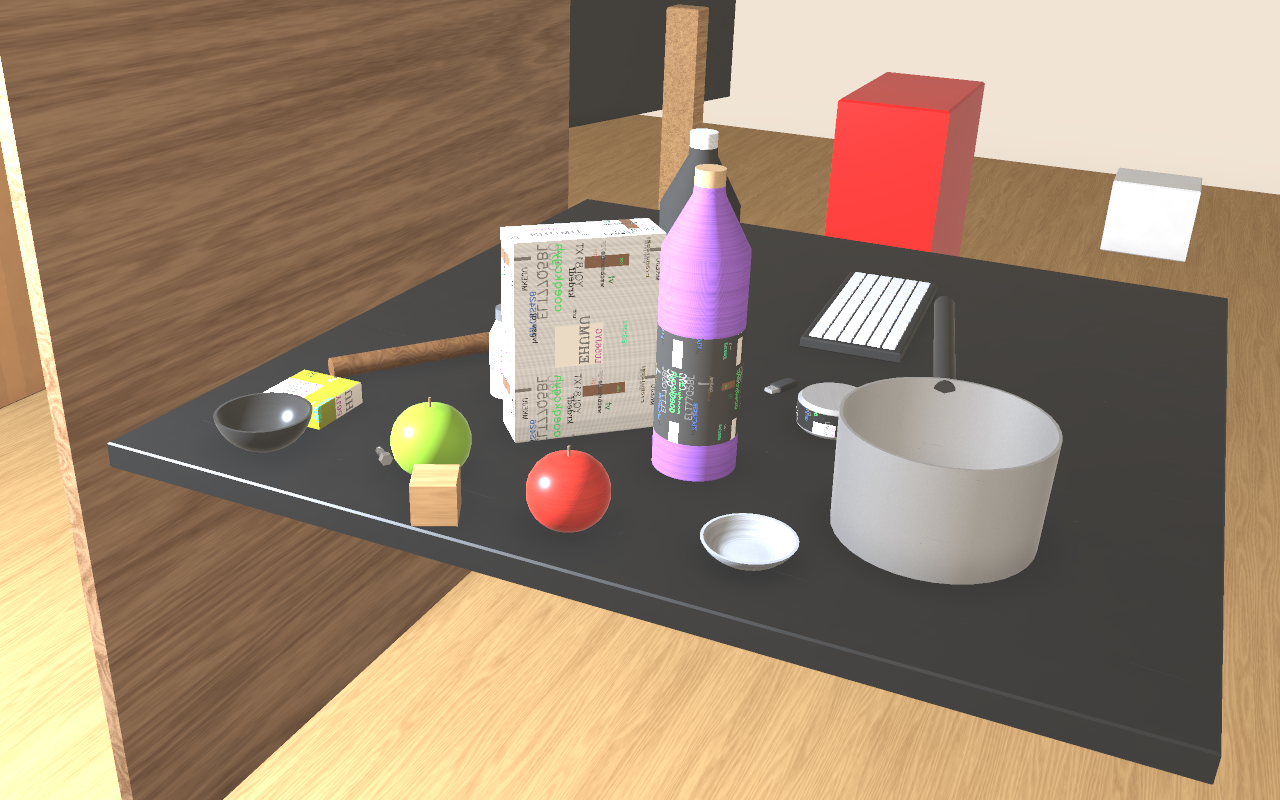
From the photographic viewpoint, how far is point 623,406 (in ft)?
4.332

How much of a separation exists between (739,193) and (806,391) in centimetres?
337.2

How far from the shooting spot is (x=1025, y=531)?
42.23 inches

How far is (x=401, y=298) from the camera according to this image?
1691 millimetres

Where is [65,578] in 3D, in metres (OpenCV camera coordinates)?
(-0.997, 0.310, 2.108)

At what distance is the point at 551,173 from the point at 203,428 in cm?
100.1

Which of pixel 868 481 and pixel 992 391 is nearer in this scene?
pixel 868 481

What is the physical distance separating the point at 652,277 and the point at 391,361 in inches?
14.49

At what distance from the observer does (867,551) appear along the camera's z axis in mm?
1099

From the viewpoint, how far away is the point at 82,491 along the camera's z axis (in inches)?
51.35

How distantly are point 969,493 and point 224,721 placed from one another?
1.068m

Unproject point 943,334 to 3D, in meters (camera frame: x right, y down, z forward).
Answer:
(0.318, -0.069, 1.271)

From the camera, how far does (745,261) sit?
115.5cm

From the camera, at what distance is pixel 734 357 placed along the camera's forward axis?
1190mm

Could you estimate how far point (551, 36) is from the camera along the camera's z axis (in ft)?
6.728

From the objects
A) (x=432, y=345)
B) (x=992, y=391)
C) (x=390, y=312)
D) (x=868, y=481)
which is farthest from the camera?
(x=390, y=312)

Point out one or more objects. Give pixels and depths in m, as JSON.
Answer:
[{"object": "box", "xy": [323, 395], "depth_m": 1.326}, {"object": "cube", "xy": [435, 495], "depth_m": 1.119}]

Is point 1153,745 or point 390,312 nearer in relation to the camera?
point 1153,745
